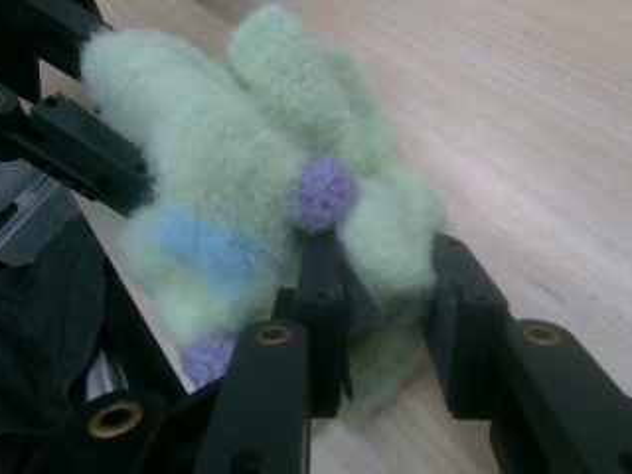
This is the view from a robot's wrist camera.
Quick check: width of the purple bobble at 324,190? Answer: Close to 0.016 meters.
